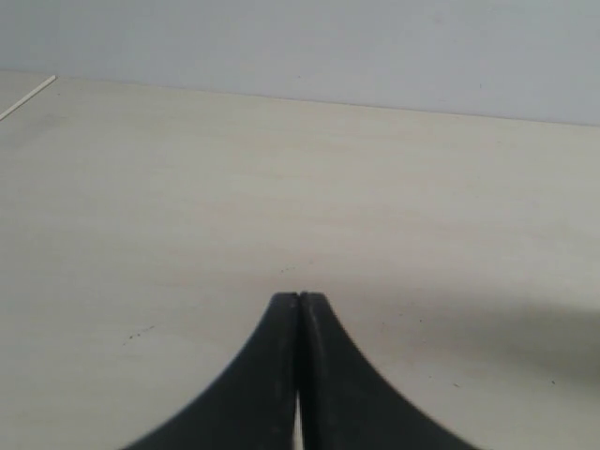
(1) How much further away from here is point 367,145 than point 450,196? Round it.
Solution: 8 cm
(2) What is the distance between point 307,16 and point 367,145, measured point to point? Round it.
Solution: 19 cm
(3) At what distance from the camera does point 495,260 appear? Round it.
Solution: 41 cm
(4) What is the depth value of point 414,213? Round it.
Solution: 46 cm
